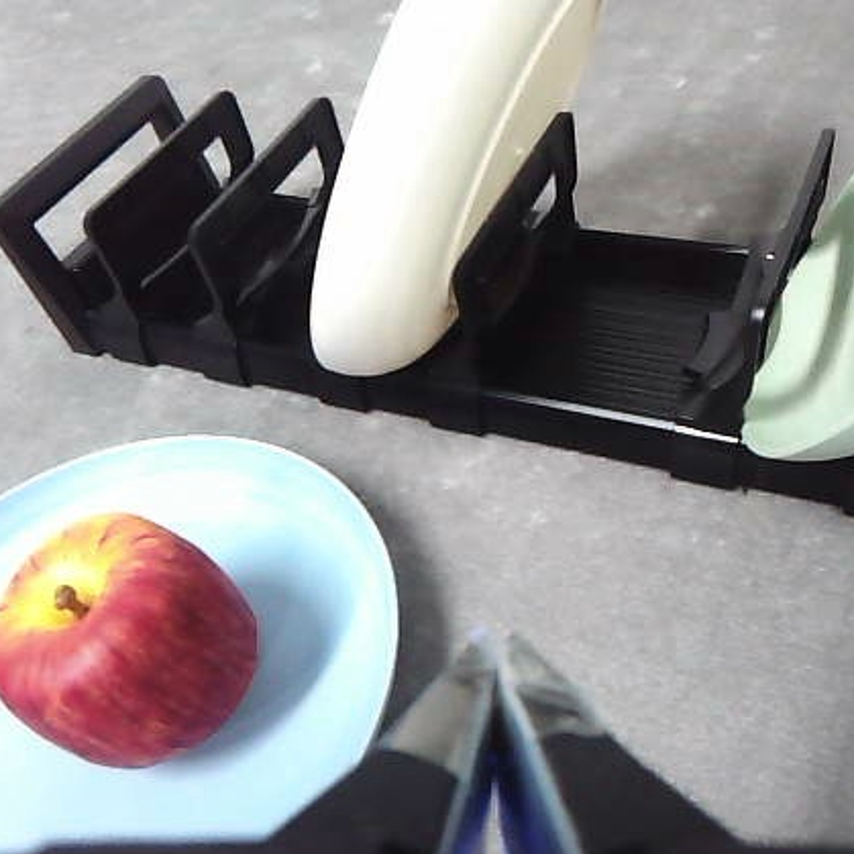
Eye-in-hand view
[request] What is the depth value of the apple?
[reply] roughly 24.8 cm
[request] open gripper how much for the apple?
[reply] roughly 7.3 cm
